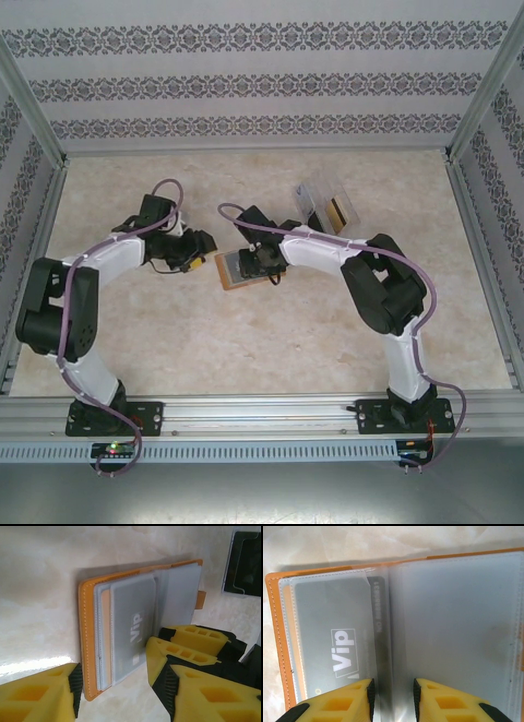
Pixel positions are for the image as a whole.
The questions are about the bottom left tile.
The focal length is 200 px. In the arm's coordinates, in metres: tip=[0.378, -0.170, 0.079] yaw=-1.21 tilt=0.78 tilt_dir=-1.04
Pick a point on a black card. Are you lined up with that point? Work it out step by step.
Black card: at (253, 561)
Where the gripper would land if lowered straight down: (57, 627)
Offset right in the picture: about 0.276 m
Offset up in the picture: about 0.020 m
Picture right, in the arm's axes = (cos(yaw), sin(yaw)) = (cos(-1.21), sin(-1.21)) = (0.353, -0.936)
Picture up, in the arm's axes = (-sin(yaw), cos(yaw)) = (0.936, 0.353)
Move = offset right * picture right + offset up * picture up = 0.276 * (0.353, -0.936) + 0.020 * (0.936, 0.353) = (0.116, -0.251) m
New position = tip + move = (0.378, -0.170) + (0.116, -0.251) = (0.494, -0.421) m
Distance to move = sqrt(0.116^2 + (-0.251)^2) = 0.277 m
Lined up (within 0.02 m)? 0.277 >= 0.02, so no
